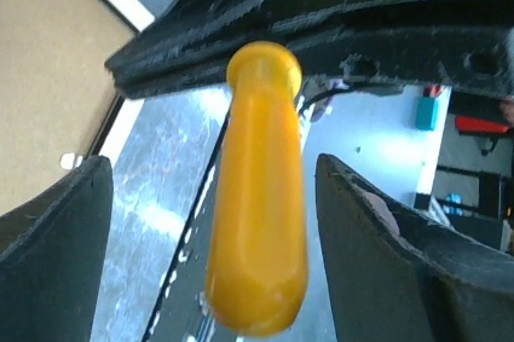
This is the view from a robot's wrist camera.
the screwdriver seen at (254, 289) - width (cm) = 1.5
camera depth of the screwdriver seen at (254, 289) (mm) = 77
